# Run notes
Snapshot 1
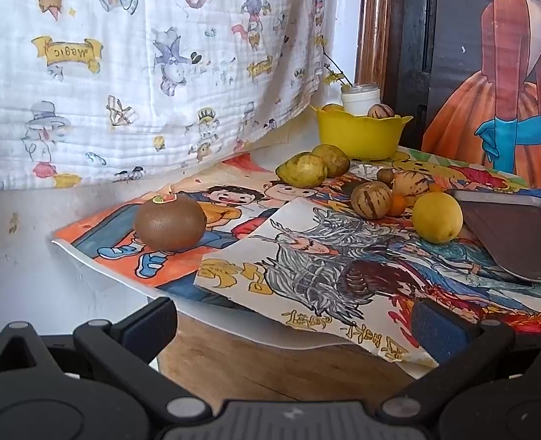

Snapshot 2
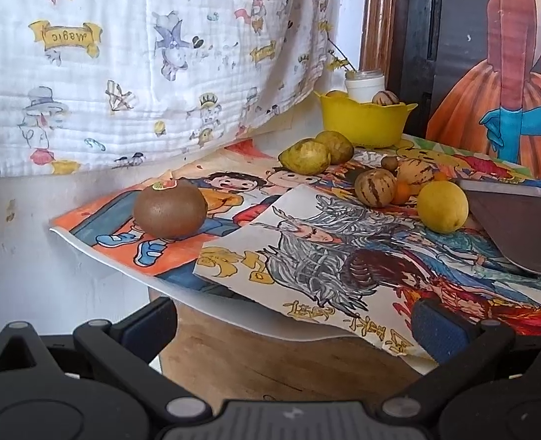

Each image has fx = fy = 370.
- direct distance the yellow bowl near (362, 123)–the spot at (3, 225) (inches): 24.0
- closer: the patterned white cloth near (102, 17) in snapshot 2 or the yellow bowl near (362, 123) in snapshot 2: patterned white cloth
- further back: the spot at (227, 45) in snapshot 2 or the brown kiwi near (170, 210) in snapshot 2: spot at (227, 45) in snapshot 2
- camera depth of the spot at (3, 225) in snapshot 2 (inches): 10.3
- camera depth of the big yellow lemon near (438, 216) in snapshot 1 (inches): 14.0
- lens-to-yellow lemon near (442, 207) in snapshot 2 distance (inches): 13.6
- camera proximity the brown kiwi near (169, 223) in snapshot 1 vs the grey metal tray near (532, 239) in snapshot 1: brown kiwi
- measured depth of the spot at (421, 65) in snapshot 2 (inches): 37.0
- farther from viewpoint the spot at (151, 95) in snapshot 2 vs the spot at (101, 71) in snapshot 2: spot at (151, 95) in snapshot 2
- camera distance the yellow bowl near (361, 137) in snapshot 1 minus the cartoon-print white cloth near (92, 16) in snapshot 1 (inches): 16.6
